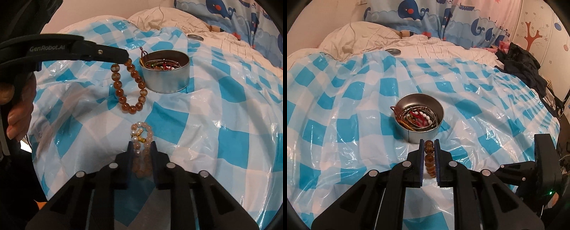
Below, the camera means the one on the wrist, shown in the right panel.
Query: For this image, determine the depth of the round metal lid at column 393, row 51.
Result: 21.2 inches
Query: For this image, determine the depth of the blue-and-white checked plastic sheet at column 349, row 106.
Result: 7.8 inches
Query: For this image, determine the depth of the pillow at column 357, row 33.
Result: 18.6 inches
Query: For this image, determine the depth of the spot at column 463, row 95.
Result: 12.3 inches
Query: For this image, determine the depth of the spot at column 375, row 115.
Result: 7.9 inches
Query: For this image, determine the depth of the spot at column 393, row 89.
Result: 10.5 inches
